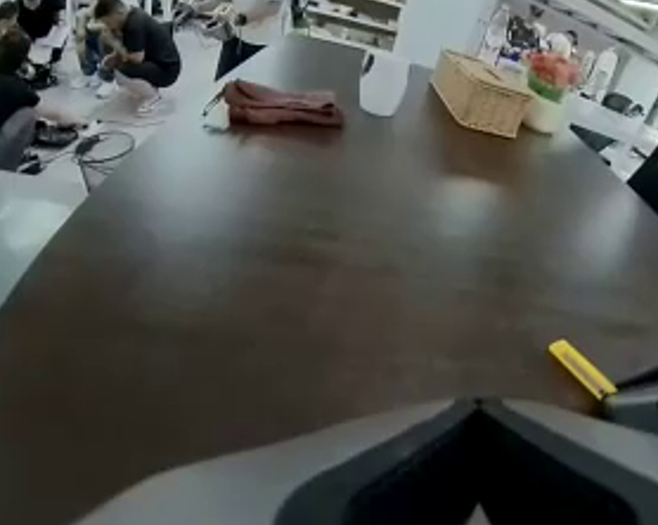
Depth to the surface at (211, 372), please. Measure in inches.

About 8.4 inches

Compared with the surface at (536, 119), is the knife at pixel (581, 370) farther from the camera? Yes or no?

No

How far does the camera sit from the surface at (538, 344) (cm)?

About 23.6 centimeters

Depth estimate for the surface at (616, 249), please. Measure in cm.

About 34.2 centimeters

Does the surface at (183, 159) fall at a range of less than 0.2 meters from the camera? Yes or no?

No

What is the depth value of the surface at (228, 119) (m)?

About 0.450 meters

